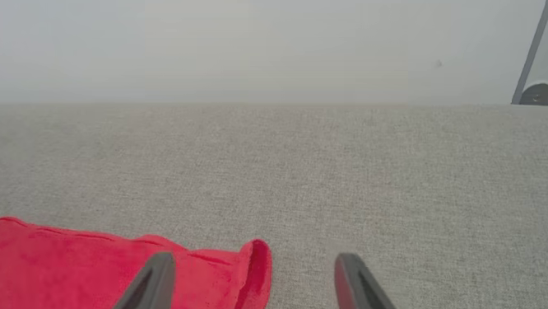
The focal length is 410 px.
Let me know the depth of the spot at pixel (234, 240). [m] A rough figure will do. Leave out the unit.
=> 0.26
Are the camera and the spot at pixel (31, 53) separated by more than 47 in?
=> no
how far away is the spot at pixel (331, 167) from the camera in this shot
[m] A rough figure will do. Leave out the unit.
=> 0.31
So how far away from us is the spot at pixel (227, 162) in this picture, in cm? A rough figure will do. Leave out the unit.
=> 32
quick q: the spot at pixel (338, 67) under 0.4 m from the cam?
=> no
